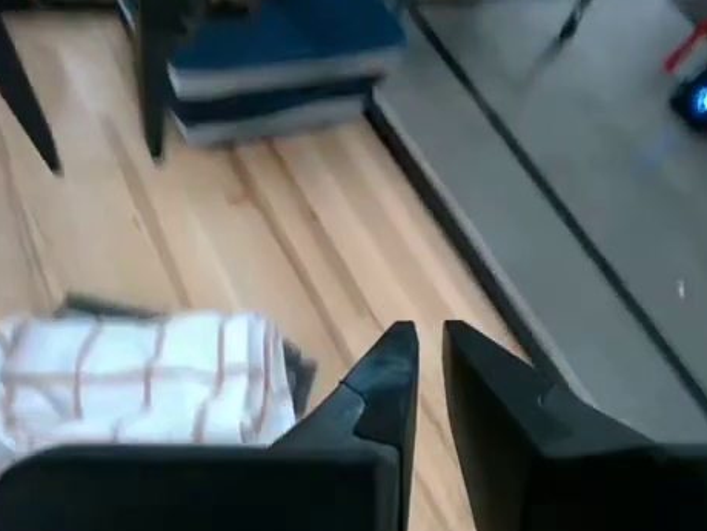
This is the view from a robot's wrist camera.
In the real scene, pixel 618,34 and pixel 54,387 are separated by 304cm, point to point.
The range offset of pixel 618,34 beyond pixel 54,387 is 222cm.
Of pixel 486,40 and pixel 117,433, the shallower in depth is pixel 117,433.
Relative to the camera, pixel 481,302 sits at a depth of 60cm.
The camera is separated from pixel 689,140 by 226cm.
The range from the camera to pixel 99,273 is 48cm.
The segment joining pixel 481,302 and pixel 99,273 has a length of 41cm.
